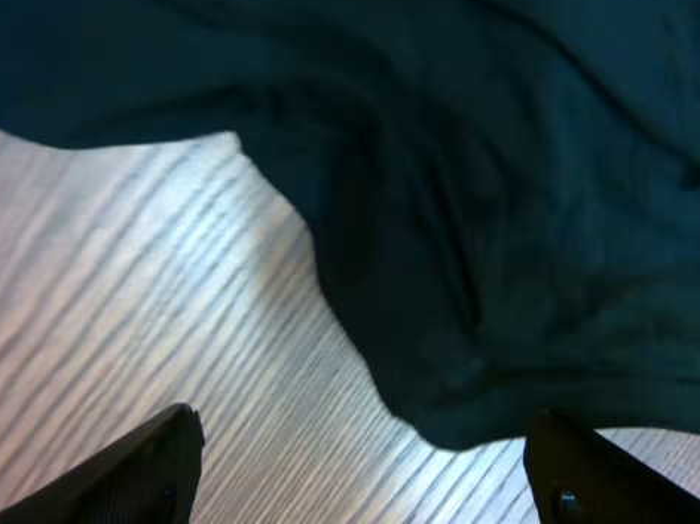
**Question:** how far sideways is the black cloth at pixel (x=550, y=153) from the tool tip
Use cm. Leave out the unit. Use signs: + is right.
**Answer:** 6.7

**Question:** How far ahead of the fingertips is the black cloth, measured along the gripper's pointing direction in cm? Leave out the unit.
**Answer:** 10.2

**Question:** how far is the black cloth off the gripper line vertically in the hand cam
Use cm. Leave out the unit. Count up as positive.
**Answer:** 3.2

